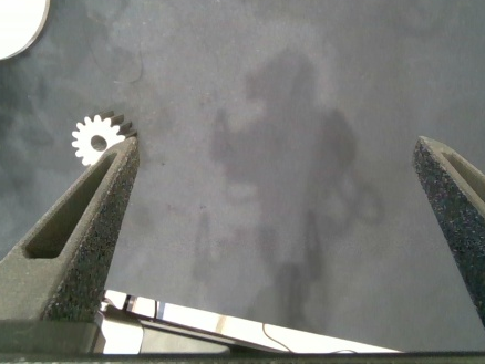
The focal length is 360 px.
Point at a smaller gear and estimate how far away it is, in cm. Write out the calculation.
Pixel: (101, 132)
Endpoints: (76, 150), (123, 116)
Apparent span = sqrt((123 - 76)^2 + (150 - 116)^2) = 58 px
Physical span: about 5.2 cm
Distance from the camera = focal length * physical span / apparent span = 360 * 5.2 / 58 = 32.3 cm
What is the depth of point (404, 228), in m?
0.35
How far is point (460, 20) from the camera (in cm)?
29.4
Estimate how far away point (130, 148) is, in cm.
11.9
